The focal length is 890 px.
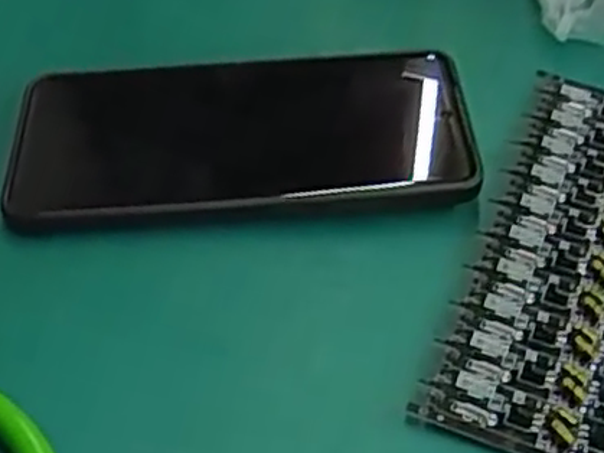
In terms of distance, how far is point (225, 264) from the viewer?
31.2 cm

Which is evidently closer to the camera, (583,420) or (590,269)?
(583,420)

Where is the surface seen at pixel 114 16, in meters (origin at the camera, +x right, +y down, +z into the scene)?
(-0.148, -0.165, 0.720)

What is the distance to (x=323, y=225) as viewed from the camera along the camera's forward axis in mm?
308

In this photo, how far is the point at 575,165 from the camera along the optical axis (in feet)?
1.05

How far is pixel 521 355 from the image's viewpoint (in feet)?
0.87

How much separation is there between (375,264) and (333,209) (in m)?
0.02

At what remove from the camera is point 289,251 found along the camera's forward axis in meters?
0.31

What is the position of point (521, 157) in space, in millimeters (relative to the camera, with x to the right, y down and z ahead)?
(79, -25, 323)

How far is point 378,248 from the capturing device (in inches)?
12.08

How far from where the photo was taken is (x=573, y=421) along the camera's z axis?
24.9cm

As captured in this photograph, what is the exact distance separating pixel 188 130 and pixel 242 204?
0.146 feet

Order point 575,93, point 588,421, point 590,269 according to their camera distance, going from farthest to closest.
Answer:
point 575,93, point 590,269, point 588,421

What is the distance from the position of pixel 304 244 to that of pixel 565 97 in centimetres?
11.9

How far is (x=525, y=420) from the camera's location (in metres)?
0.25

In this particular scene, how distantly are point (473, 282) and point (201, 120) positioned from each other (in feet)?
0.39

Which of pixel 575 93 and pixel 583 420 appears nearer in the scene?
pixel 583 420

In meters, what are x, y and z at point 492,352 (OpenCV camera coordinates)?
(0.057, 0.038, 0.266)

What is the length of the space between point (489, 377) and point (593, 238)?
0.222 ft

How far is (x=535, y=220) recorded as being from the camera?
0.30 meters

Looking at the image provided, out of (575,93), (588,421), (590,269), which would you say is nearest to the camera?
(588,421)

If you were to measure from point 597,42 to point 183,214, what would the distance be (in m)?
0.19
